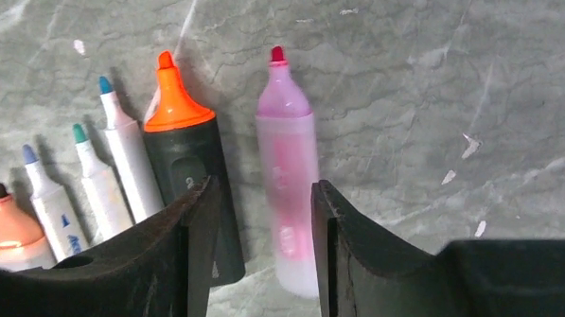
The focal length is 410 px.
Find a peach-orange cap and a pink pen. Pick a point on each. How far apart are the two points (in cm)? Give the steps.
Peach-orange cap: pixel (13, 232), depth ~ 16.3 cm
Pink pen: pixel (287, 134), depth ~ 15.6 cm
Difference in the image plane ~ 11.6 cm
Depth difference = 16.3 - 15.6 = 0.7 cm
Total distance = sqrt(difference in the image plane**2 + depth difference**2) = sqrt(11.6**2 + 0.7**2) = 11.6 cm
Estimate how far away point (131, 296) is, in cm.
6.6
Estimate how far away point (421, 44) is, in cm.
16.3
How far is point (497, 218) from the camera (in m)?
0.187
